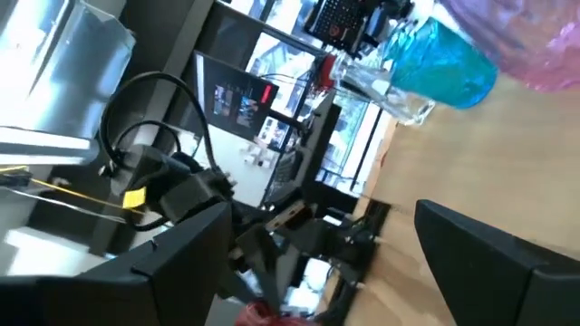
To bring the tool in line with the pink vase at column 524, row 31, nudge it right.
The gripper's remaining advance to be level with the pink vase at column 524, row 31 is 106 mm.
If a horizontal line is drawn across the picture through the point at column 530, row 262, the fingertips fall above it.
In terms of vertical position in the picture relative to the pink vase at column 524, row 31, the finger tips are further down.
